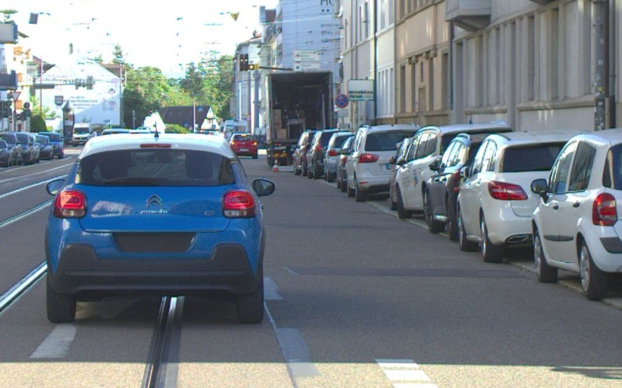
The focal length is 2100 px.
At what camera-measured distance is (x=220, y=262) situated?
50.6 feet

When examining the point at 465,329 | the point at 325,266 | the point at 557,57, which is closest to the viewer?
the point at 465,329

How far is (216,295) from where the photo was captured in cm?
1619

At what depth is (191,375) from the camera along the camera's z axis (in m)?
12.7

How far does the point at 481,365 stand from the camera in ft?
44.0

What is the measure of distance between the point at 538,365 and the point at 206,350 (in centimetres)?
222

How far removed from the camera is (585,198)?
2043 centimetres

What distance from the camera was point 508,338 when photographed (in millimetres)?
15234

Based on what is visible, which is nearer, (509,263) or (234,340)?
(234,340)

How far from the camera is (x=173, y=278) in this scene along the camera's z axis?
1540cm

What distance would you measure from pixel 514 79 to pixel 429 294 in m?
35.0

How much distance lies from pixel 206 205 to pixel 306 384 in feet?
11.0

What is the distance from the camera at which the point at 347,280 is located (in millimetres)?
20429

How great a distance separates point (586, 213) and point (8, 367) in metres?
8.56

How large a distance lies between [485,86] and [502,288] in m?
39.7

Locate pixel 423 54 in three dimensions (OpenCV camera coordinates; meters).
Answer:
(4.12, -5.11, 77.51)

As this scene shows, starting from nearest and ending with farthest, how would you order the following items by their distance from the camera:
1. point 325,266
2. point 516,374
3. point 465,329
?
point 516,374 < point 465,329 < point 325,266

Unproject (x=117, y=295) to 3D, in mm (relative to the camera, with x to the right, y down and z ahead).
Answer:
(-1489, 778, 16167)

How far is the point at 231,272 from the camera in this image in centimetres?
1546

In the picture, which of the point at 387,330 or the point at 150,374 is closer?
the point at 150,374

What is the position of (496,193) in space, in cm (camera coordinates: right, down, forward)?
(221, -1, 2517)

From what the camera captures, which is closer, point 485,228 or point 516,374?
point 516,374

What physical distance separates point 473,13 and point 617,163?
37.7 m
